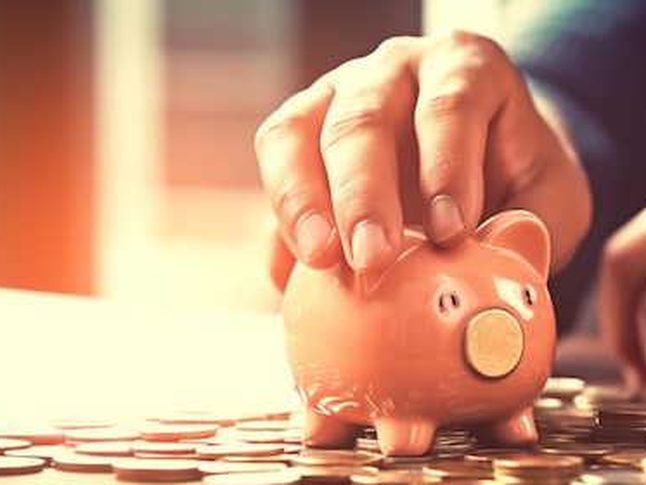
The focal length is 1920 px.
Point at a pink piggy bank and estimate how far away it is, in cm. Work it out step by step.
Location: (425, 340)
Edge pixels: (297, 385), (549, 298)
Size in pixels = √((549 - 297)² + (385 - 298)²) = 267 px
Physical size ≈ 8.0 cm
Depth = focal length · physical size / size in pixels = 1920 · 8.0 / 267 = 57.5 cm
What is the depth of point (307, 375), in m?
0.591
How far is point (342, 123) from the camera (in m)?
0.623
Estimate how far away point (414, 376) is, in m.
0.568
